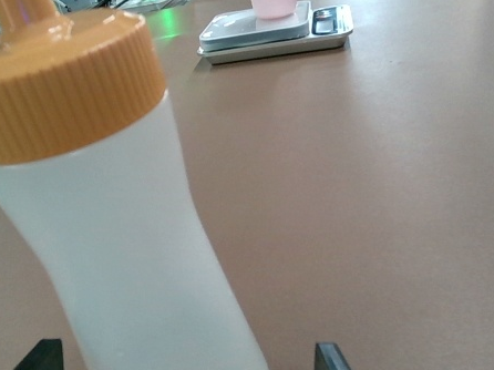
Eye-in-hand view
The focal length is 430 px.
**Question:** In the camera image, which side of the ribbed orange cap at (39,92) is the hand on: right or left?
**Answer:** right

**Question:** Which side of the bottle are the jaws on in the picture, left or right?
**Answer:** right

